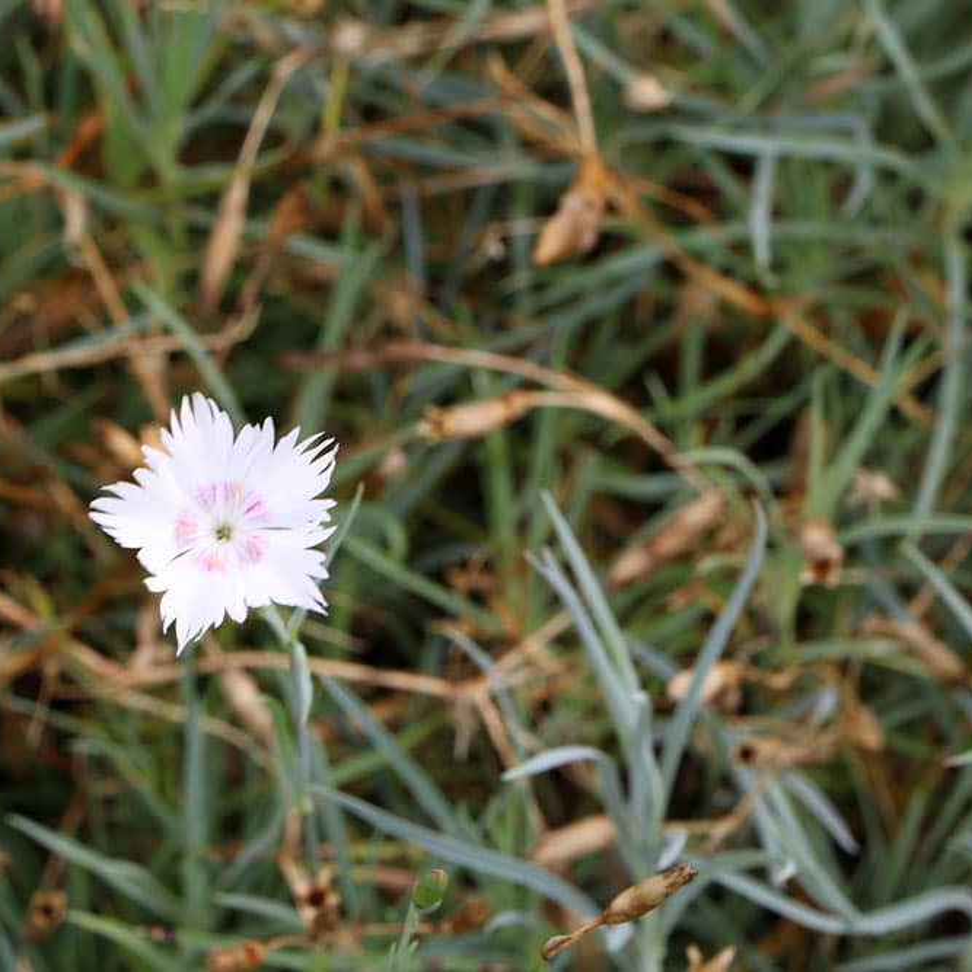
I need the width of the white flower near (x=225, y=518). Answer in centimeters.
2.9 centimeters
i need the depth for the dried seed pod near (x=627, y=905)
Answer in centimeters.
32.0 centimeters
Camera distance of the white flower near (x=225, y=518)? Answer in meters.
0.324 meters
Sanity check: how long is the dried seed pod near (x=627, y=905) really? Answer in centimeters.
2.3 centimeters
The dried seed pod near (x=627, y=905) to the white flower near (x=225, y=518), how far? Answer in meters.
0.072 meters
